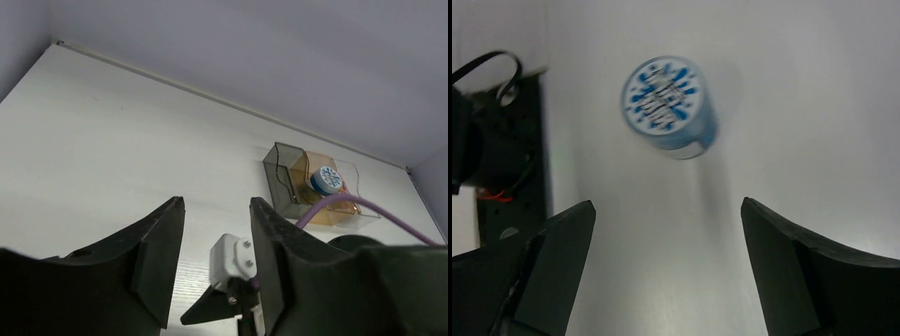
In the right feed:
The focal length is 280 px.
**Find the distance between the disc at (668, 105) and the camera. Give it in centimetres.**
19.8 cm

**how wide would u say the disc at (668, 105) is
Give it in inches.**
2.5 in

